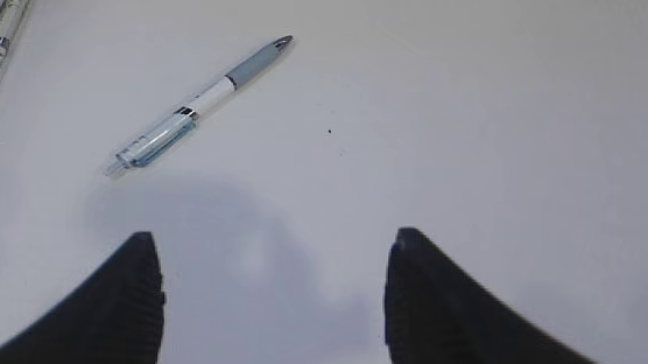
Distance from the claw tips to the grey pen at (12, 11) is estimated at 32.7 centimeters.
